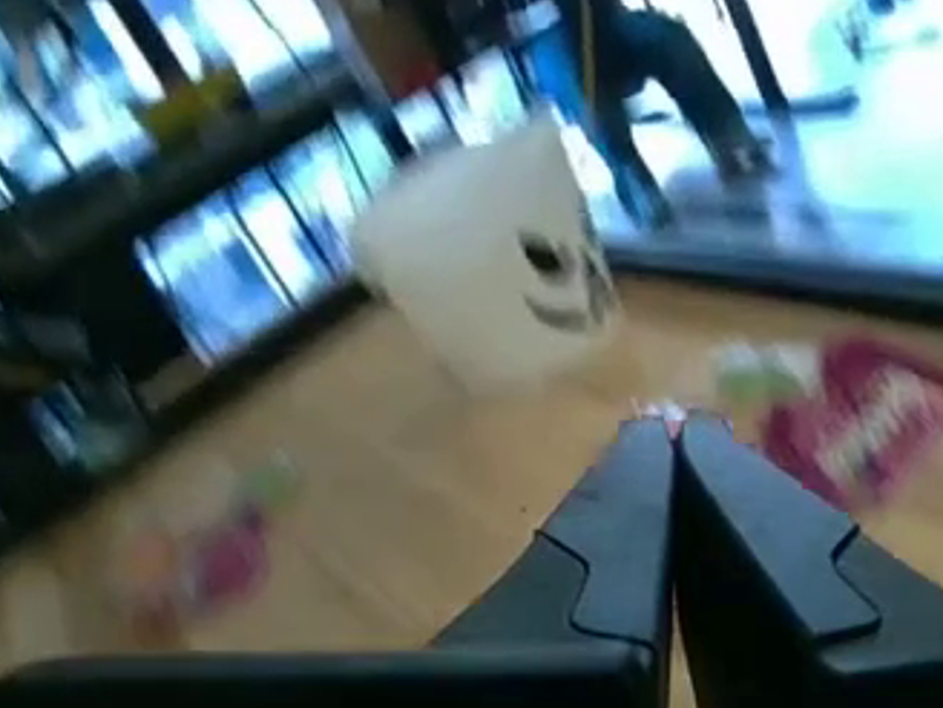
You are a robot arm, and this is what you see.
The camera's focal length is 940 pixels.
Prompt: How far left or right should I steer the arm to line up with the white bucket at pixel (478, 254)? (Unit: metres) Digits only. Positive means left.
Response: 0.066

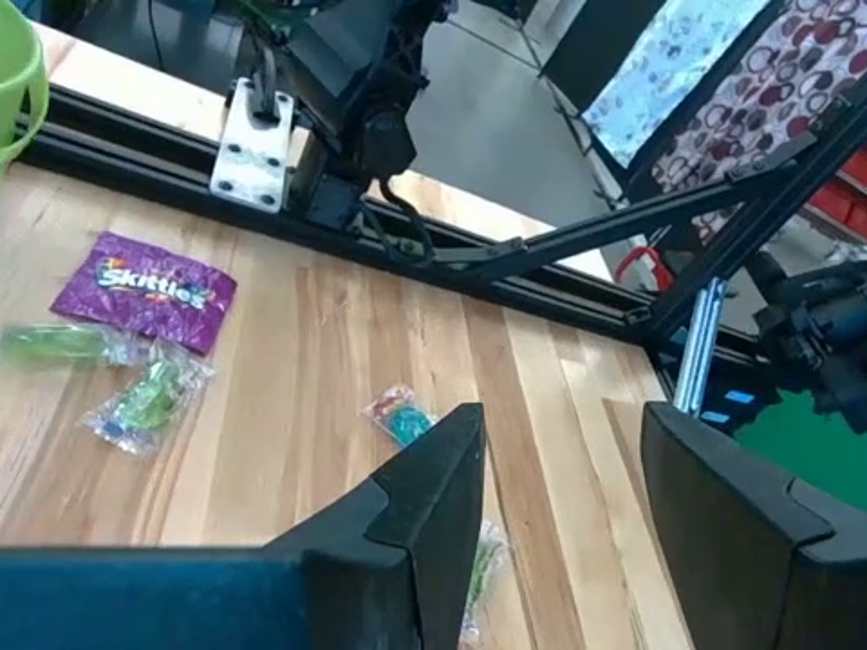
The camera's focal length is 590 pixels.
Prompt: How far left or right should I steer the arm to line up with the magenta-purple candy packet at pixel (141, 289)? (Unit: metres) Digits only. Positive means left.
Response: 0.240

